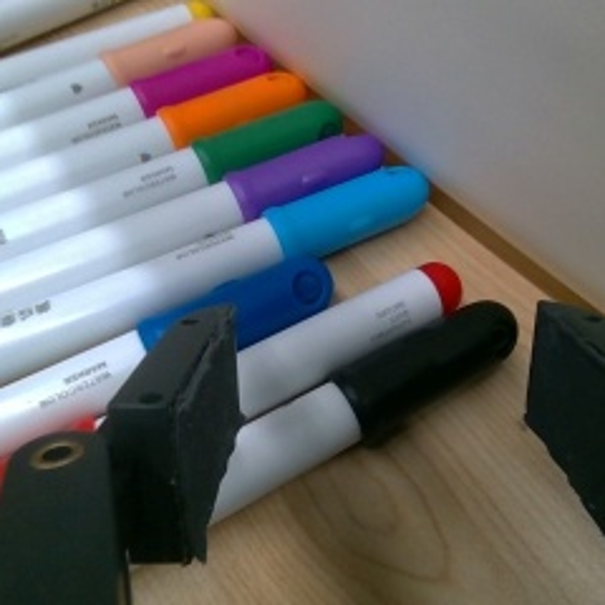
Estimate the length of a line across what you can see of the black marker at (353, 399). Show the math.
Physical size ≈ 1.7 cm
Edge pixels: (338, 369), (374, 441)
Apparent size = √((374 − 338)² + (441 − 369)²) = 80 px
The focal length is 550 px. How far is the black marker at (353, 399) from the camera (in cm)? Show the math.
Distance from the camera = focal length × physical size ÷ apparent size = 550 × 1.7 ÷ 80 = 11.7 cm
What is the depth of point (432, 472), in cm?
12.3
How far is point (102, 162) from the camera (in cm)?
15.4
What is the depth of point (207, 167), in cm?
15.3
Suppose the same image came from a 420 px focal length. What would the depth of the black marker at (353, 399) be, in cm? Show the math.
Distance from the camera = focal length × physical size ÷ apparent size = 420 × 1.7 ÷ 80 = 8.9 cm
